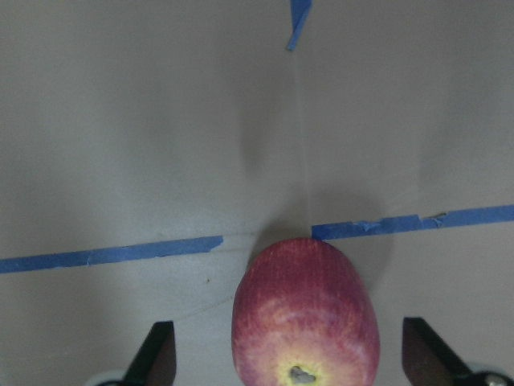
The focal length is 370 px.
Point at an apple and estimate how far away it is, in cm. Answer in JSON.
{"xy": [306, 330], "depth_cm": 15.7}
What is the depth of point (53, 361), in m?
0.253
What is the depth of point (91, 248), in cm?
22.1
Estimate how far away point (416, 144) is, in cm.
19.1
